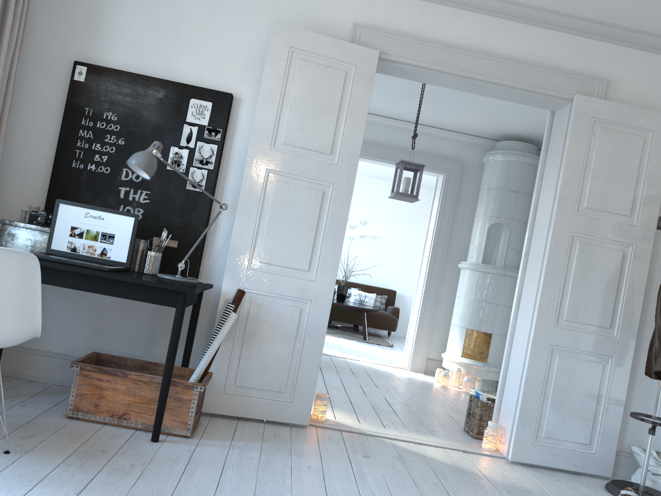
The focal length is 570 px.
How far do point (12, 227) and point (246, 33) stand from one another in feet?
5.78

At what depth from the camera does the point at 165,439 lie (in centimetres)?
283

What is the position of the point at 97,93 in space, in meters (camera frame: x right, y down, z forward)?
(-1.39, -0.98, 3.40)

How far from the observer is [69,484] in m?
2.14

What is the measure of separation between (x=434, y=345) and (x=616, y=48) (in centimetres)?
386

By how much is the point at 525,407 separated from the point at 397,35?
96.1 inches

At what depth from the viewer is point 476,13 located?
363 centimetres

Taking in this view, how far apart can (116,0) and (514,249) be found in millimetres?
4495

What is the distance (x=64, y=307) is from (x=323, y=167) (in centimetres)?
177

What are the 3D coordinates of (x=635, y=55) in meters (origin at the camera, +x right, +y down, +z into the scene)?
(1.98, -1.32, 3.71)

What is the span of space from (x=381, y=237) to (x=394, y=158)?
4135 millimetres

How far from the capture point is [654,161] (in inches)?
143

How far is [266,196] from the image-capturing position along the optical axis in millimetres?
3383

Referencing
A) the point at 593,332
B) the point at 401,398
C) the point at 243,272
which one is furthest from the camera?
the point at 401,398

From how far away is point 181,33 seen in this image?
3.50 metres

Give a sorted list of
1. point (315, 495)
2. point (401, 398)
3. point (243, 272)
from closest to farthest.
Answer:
point (315, 495) < point (243, 272) < point (401, 398)

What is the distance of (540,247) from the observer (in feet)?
12.2

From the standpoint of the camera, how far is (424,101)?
5.76 m

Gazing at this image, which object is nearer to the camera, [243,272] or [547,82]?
[243,272]

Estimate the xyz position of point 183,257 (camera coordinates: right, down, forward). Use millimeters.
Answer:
(-884, -7, 3431)

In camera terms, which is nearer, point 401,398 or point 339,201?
point 339,201

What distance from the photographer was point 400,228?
1069cm

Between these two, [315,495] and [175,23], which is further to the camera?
[175,23]
